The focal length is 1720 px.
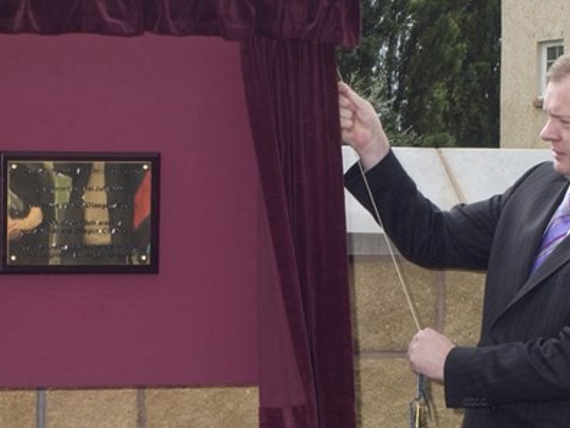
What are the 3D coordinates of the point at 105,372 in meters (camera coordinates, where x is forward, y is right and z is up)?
(3.59, -0.38, -0.33)

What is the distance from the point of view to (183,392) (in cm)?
398

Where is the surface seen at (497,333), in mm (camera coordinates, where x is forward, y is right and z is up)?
(3620, 444, -251)

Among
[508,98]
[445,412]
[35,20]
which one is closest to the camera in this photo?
[35,20]

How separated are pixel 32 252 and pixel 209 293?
1.27 feet

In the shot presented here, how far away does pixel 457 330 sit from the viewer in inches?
164

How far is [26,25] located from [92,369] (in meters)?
0.72

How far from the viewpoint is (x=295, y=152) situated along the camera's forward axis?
3579mm

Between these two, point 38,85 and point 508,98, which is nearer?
point 38,85

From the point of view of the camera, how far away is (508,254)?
3674mm

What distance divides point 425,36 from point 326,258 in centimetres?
3271

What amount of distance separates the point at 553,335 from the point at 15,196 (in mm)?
1129

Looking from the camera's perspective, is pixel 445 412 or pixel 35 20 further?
pixel 445 412

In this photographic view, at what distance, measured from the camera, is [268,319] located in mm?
3585

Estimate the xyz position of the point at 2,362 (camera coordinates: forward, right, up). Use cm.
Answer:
(354, -59, -31)

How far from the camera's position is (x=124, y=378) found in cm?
360

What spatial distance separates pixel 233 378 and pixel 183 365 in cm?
11

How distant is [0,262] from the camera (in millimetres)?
3509

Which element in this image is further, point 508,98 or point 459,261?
point 508,98

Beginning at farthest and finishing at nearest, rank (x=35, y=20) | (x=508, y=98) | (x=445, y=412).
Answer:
(x=508, y=98), (x=445, y=412), (x=35, y=20)

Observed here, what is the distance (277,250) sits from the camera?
11.6 feet

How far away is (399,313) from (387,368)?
0.44 feet

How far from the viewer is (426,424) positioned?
383 cm
